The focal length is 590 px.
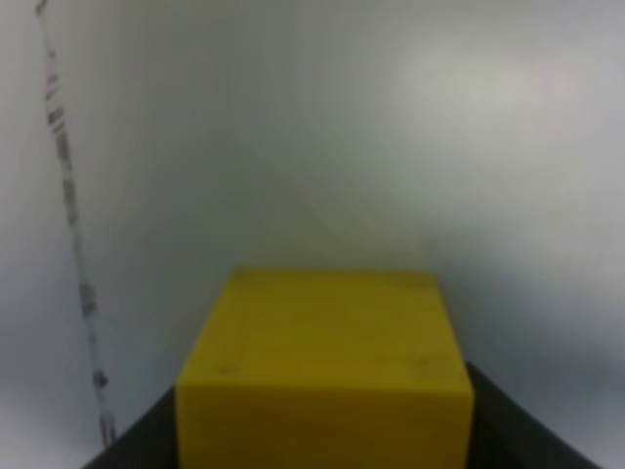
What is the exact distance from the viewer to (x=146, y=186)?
12.4 centimetres

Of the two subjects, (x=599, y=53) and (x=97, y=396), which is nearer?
(x=599, y=53)

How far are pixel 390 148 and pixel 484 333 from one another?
0.046m

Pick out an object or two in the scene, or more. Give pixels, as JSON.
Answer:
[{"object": "yellow cube", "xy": [327, 366]}]

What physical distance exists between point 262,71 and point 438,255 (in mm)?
51

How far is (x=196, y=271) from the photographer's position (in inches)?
5.09

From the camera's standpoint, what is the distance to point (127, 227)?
5.00 inches

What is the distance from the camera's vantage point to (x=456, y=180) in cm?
11.8

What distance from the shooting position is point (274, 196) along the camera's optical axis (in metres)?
0.122

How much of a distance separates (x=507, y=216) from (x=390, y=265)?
25 mm

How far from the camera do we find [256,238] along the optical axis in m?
0.126

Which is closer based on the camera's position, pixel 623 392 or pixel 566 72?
pixel 566 72

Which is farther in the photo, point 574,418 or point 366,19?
point 574,418

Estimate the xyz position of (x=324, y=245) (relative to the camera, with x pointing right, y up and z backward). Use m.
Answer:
(0.003, -0.003, -0.125)

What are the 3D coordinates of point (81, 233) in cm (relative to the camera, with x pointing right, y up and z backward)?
(-4.9, 0.0, -12.9)

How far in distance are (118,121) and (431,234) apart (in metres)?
0.067

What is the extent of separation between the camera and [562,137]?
0.114m

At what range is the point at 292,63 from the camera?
11.3 centimetres
